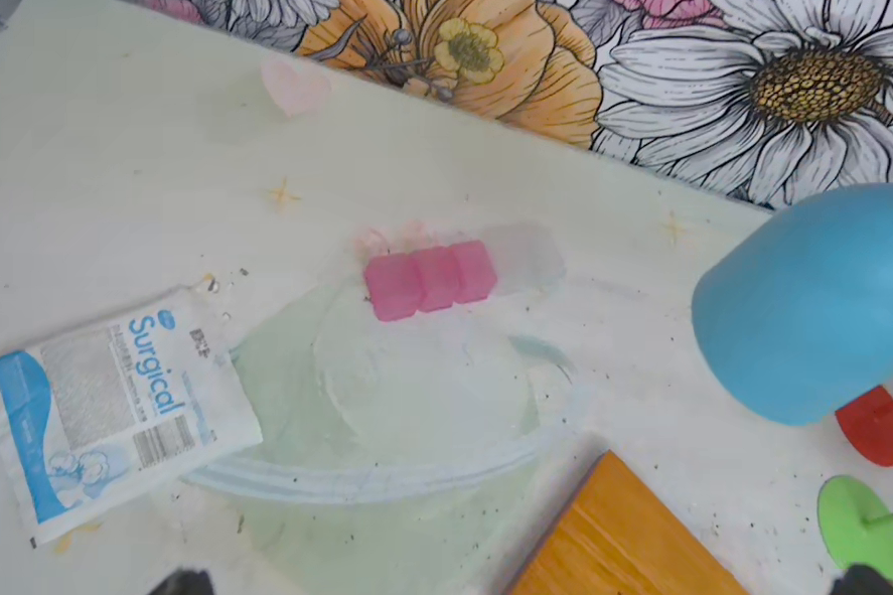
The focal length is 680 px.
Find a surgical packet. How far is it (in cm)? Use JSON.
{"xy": [116, 404], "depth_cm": 36.3}
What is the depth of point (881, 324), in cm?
26.5
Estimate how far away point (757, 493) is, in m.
0.495
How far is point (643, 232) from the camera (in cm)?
58.7
